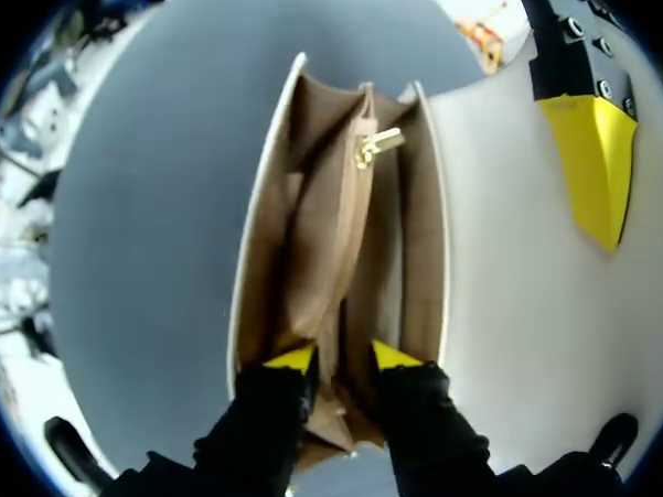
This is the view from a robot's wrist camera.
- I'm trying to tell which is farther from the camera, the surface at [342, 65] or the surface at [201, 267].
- The surface at [342, 65] is the farther one.
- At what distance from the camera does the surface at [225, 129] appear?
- Maybe 17.9 cm.
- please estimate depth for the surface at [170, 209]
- 16.1 cm.
